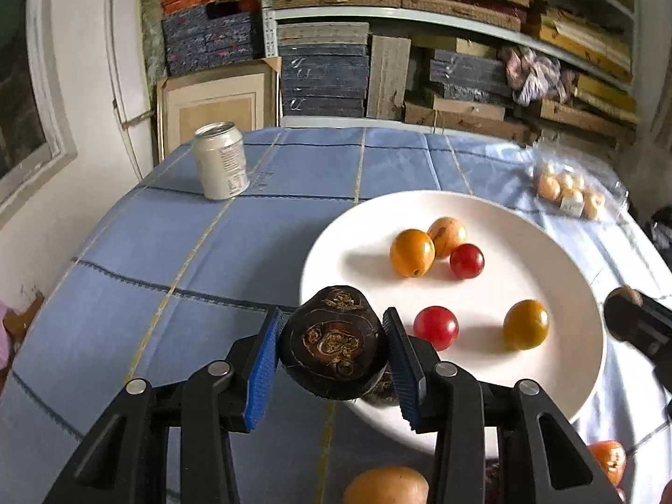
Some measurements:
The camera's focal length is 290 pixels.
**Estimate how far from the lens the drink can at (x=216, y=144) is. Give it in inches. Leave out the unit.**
11.7

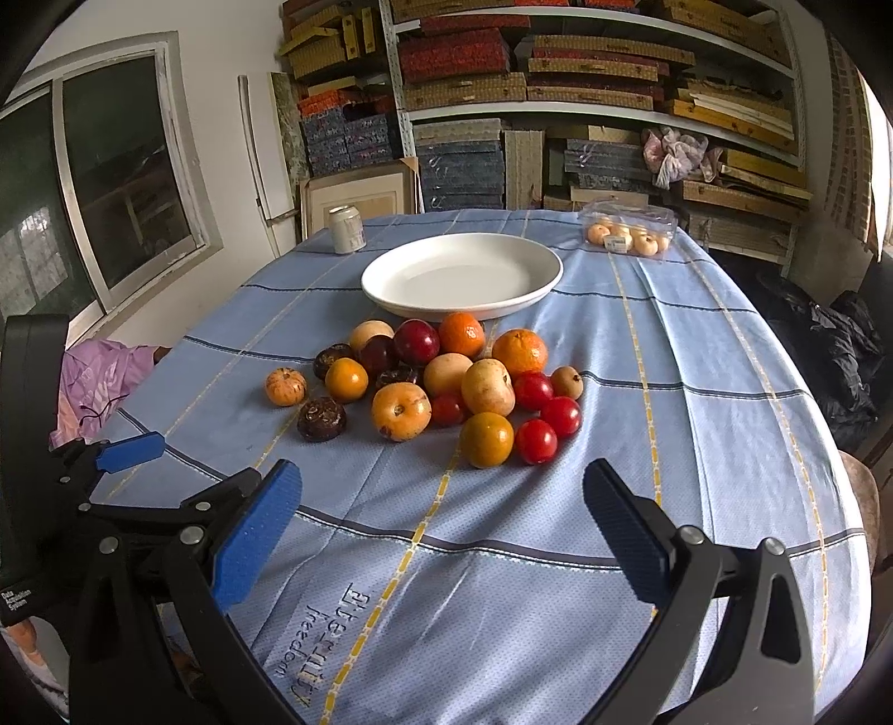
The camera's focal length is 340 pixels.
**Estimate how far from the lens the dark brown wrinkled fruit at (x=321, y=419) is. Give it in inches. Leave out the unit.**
10.2

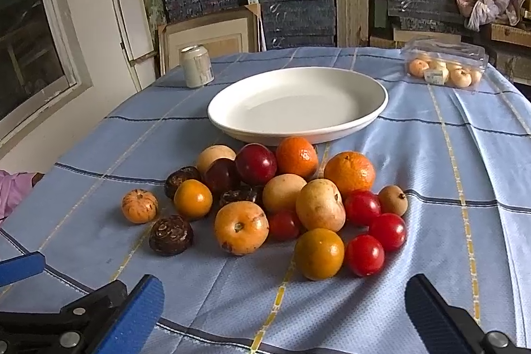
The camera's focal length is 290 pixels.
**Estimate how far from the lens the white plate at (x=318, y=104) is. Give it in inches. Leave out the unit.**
16.9

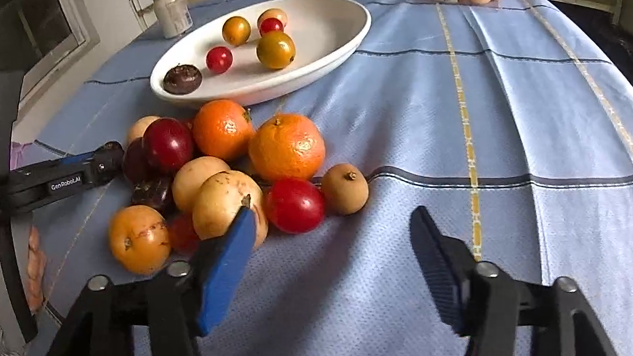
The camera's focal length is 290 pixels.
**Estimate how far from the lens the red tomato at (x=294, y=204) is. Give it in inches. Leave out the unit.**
5.8

